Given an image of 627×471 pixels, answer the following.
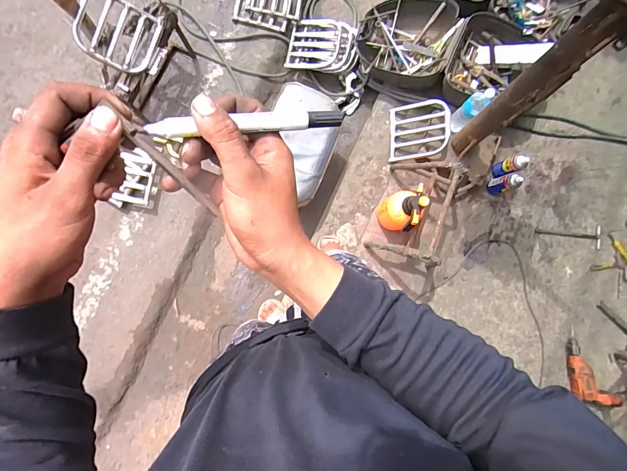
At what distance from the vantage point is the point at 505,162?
57.47 inches

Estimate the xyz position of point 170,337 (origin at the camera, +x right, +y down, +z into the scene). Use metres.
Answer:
(-0.604, 0.433, 1.528)

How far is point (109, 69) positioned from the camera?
4.257 feet

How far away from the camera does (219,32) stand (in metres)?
1.609

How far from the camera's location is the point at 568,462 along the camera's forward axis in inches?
9.11

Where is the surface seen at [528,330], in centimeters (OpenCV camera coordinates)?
(89.1, 39.2, 149.2)

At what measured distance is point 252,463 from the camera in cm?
23.6

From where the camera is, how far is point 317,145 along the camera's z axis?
4.518 feet

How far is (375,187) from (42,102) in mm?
1370

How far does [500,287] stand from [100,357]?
1.648 metres

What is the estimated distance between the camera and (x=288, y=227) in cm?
27.8

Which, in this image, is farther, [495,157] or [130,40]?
[495,157]

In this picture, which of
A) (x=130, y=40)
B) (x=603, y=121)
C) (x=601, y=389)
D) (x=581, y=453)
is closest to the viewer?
(x=581, y=453)

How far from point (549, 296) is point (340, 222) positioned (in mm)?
924

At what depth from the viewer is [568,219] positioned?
60.85 inches

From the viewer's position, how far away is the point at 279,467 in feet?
0.746

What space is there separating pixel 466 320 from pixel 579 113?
1055 mm

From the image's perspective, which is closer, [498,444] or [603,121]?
[498,444]

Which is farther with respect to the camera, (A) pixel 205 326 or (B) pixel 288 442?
(A) pixel 205 326

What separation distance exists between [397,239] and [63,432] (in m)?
1.291

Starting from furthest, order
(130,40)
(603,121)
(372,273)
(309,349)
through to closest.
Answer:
(603,121)
(130,40)
(372,273)
(309,349)

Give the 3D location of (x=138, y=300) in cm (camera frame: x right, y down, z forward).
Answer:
(-71.7, 26.6, 147.7)

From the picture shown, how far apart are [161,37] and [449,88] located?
1116 mm
